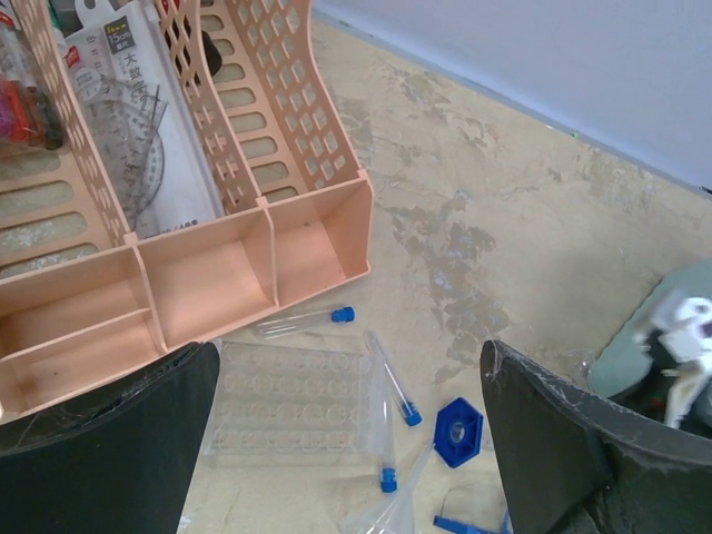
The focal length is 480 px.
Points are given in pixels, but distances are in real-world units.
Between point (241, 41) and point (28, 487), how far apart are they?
1.397 ft

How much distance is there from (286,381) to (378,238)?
0.508 ft

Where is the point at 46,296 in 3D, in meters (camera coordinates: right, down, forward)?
(-0.184, 0.018, 0.288)

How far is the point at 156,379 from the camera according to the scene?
0.11 metres

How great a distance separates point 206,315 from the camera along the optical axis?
1.086ft

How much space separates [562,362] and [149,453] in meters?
0.49

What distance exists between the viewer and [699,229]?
27.88 inches

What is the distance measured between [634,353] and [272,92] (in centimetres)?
43.1

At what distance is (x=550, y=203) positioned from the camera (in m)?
0.56

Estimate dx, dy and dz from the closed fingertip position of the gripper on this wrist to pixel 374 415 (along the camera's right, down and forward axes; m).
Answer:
(0.018, 0.097, 0.249)

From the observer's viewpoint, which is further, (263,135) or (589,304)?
(589,304)

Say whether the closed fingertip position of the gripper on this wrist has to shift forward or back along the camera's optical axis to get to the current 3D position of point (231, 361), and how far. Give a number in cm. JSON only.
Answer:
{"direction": "forward", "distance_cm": 20.6}

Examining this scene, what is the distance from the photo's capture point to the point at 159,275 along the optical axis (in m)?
0.33

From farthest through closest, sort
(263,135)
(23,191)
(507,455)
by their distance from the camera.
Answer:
1. (263,135)
2. (23,191)
3. (507,455)

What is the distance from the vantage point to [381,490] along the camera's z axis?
0.38m

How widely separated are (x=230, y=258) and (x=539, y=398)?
28.6 cm

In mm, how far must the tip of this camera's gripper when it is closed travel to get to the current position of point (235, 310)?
209

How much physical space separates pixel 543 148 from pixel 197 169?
433mm

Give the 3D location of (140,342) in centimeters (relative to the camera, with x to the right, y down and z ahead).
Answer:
(-14.4, 5.0, 32.4)

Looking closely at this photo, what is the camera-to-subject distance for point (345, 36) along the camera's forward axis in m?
0.49

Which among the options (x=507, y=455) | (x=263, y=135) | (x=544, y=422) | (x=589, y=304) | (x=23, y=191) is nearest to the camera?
(x=544, y=422)

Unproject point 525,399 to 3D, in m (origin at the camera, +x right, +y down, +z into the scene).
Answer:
(0.038, 0.030, 0.104)

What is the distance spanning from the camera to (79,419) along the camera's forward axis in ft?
0.28

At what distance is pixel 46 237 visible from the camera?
324 mm

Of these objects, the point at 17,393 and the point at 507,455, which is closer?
the point at 507,455

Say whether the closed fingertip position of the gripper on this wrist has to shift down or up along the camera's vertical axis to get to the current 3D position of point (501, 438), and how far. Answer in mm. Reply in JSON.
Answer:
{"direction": "down", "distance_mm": 18}
